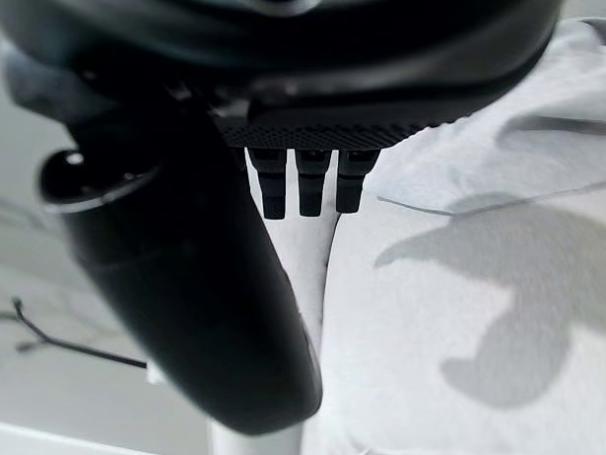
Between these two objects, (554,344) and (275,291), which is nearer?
(275,291)

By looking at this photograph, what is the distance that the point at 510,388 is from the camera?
0.644 feet

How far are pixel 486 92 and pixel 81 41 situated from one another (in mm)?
74

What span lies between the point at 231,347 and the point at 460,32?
0.07 meters

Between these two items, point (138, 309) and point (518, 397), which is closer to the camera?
point (138, 309)

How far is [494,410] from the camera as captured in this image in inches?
7.79

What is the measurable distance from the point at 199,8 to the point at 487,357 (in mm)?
253

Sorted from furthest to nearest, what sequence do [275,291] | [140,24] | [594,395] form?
[594,395] → [275,291] → [140,24]

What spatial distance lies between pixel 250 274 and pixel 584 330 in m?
0.23

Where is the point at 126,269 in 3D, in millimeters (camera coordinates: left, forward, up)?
(34, 56, -8)

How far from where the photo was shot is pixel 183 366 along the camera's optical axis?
69mm

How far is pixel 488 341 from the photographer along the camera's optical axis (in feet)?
0.69

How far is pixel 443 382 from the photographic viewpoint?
0.22 metres

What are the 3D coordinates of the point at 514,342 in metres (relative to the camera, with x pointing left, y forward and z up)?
(-0.145, 0.203, -0.079)

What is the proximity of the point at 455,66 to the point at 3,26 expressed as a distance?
0.08m

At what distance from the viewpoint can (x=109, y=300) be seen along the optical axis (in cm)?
6.1

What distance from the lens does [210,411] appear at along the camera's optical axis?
0.257ft

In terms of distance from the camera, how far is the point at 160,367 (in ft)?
0.23

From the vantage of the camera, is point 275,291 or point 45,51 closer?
point 45,51

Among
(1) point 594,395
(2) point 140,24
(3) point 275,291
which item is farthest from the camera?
(1) point 594,395

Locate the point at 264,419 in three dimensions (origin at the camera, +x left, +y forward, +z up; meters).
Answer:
(0.011, 0.082, -0.054)

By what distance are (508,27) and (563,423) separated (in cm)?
22.9

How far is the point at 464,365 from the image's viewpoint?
8.51 inches
